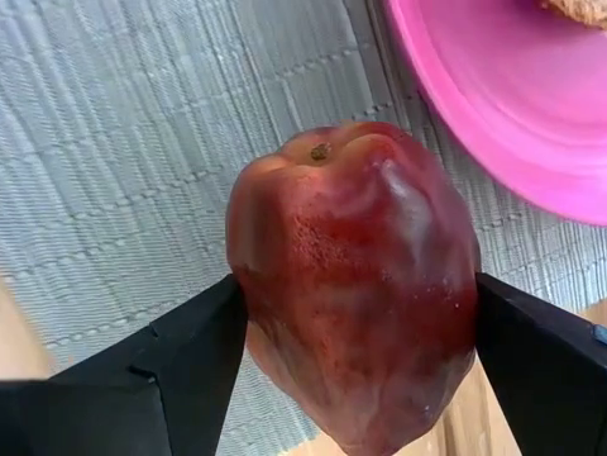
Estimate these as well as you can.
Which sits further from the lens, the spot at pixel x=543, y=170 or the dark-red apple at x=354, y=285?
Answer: the spot at pixel x=543, y=170
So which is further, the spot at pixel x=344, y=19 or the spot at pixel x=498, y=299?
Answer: the spot at pixel x=344, y=19
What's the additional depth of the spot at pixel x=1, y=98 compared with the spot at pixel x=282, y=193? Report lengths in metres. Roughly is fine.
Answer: about 0.03 m
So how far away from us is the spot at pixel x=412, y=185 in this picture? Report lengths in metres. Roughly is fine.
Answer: about 0.08 m
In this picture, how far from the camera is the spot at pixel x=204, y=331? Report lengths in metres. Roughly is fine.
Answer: about 0.07 m
